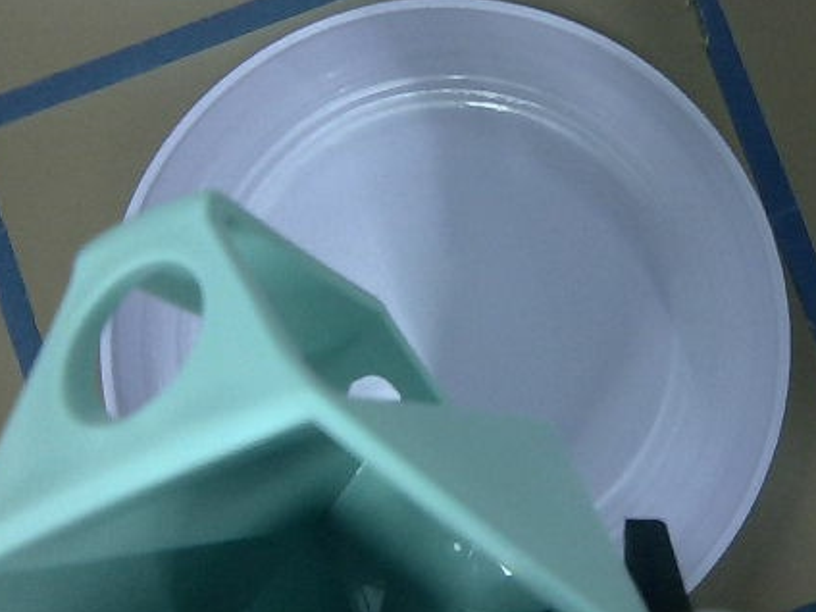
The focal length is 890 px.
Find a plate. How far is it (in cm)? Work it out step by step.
Position in the image: (482, 160)
Edge pixels: (261, 54), (784, 403)
Apparent span = √((784 − 261)² + (403 − 54)²) = 629 px
Real span ≈ 18.4 cm
Distance from the camera = focal length × real span / apparent span = 890 × 18.4 / 629 = 26.0 cm
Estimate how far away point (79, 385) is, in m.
0.115
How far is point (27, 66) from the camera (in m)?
0.291
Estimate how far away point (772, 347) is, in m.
0.259
